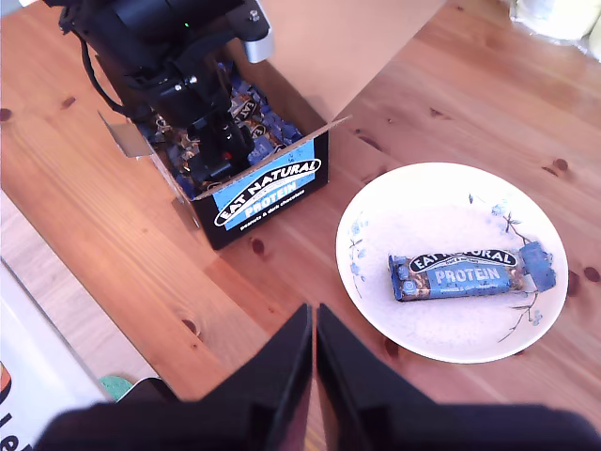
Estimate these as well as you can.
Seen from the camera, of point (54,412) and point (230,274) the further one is point (230,274).
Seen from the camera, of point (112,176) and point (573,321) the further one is point (112,176).
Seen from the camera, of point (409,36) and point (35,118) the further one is point (35,118).
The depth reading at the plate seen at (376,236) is 41 centimetres.
